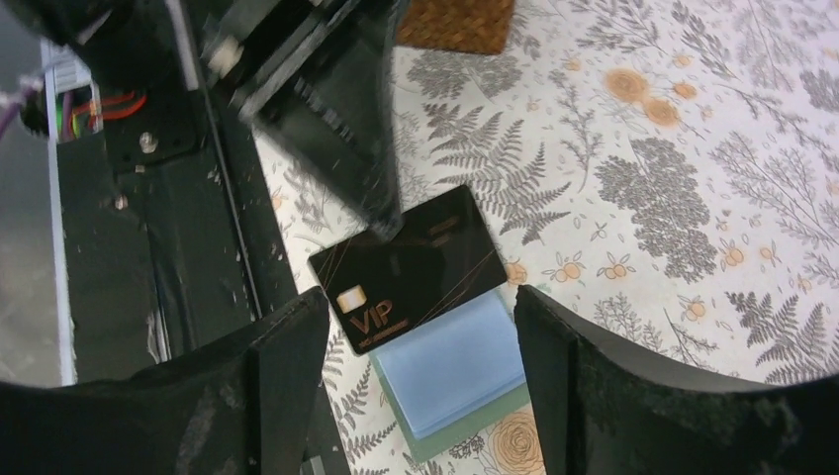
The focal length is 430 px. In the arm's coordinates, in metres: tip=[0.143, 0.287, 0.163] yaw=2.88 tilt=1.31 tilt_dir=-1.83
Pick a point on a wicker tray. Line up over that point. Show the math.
Wicker tray: pixel (455, 25)
Going straight down, the gripper lands at: (421, 364)
Offset right in the picture ≈ 0.028 m
Offset up in the picture ≈ 0.288 m
Picture right, in the arm's axes = (cos(yaw), sin(yaw)) = (cos(2.88), sin(2.88)) = (-0.966, 0.259)
Picture up, in the arm's axes = (-sin(yaw), cos(yaw)) = (-0.259, -0.966)
Move = offset right × picture right + offset up × picture up = 0.028 × (-0.966, 0.259) + 0.288 × (-0.259, -0.966) = (-0.102, -0.271) m
New position = tip + move = (0.143, 0.287) + (-0.102, -0.271) = (0.041, 0.016) m
Length of the move = √((-0.102)² + (-0.271)²) = 0.290 m
Already lined up (within 0.02 m)? 0.290 ≥ 0.02, so no
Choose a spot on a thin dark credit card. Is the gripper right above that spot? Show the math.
Thin dark credit card: pixel (394, 282)
Going straight down, the gripper lands at: (421, 364)
Offset right in the picture ≈ -0.013 m
Offset up in the picture ≈ 0.021 m
Picture right, in the arm's axes = (cos(yaw), sin(yaw)) = (cos(2.88), sin(2.88)) = (-0.966, 0.259)
Picture up, in the arm's axes = (-sin(yaw), cos(yaw)) = (-0.259, -0.966)
Move = offset right × picture right + offset up × picture up = -0.013 × (-0.966, 0.259) + 0.021 × (-0.259, -0.966) = (0.007, -0.024) m
New position = tip + move = (0.143, 0.287) + (0.007, -0.024) = (0.150, 0.263) m
Length of the move = √(0.007² + (-0.024)²) = 0.025 m
Lined up (within 0.02 m)? 0.025 ≥ 0.02, so no
